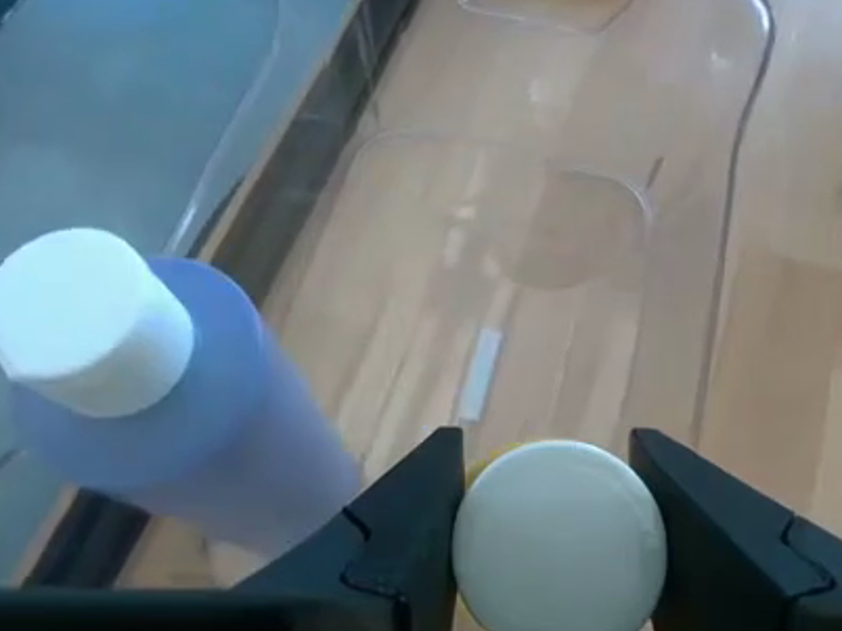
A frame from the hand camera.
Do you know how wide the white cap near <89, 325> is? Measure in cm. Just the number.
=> 3.3
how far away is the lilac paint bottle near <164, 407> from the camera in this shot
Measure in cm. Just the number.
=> 12.3
